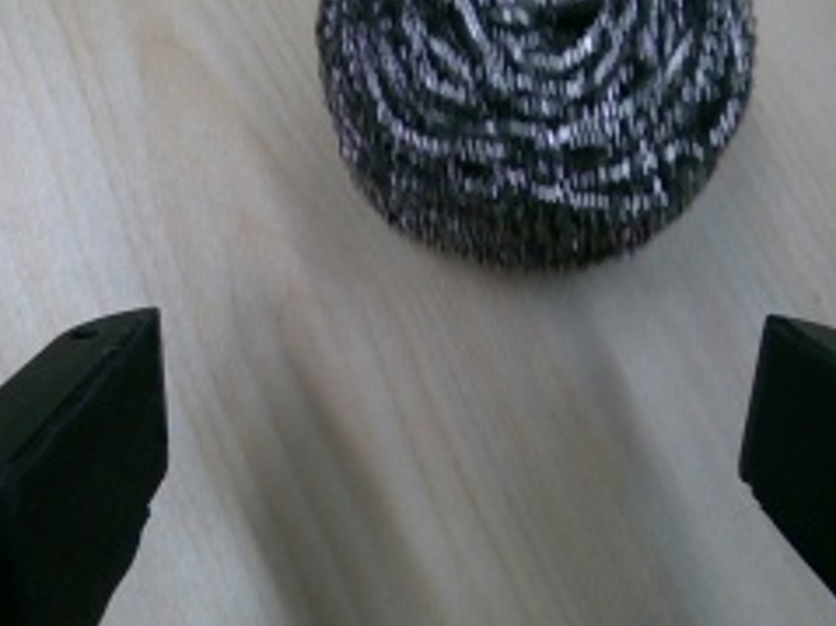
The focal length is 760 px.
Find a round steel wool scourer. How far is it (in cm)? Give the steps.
Position in the image: (536, 29)
Edge pixels: (323, 71), (750, 71)
Apparent size = 750 − 323 = 427 px
Real size ≈ 5.4 cm
Distance from the camera = focal length × real size ÷ apparent size = 760 × 5.4 ÷ 427 = 9.6 cm
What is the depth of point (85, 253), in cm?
12.8
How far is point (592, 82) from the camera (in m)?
0.093
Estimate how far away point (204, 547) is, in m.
0.123
